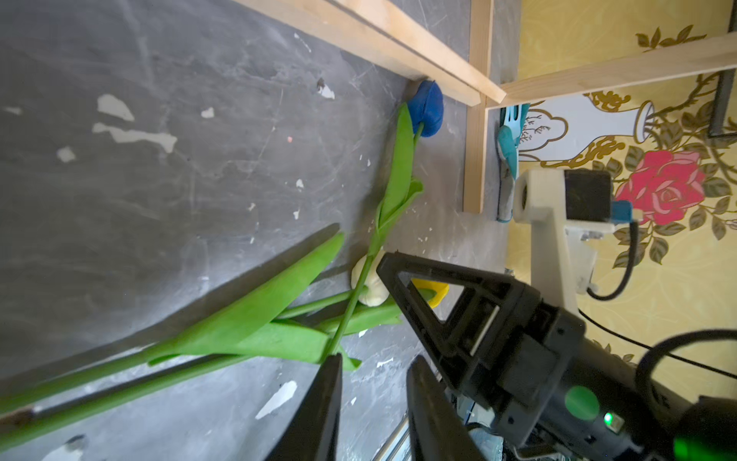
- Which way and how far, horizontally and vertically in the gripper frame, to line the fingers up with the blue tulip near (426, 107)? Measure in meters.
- Move the gripper 0.047 m to the right and 0.072 m up.
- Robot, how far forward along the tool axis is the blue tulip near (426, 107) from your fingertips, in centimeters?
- The blue tulip near (426, 107): 16.7 cm.
